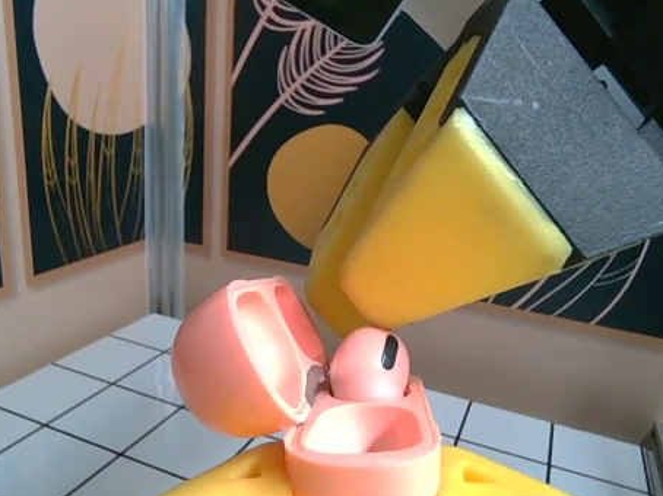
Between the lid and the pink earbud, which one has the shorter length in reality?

the pink earbud

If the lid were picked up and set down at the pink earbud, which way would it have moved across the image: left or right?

right

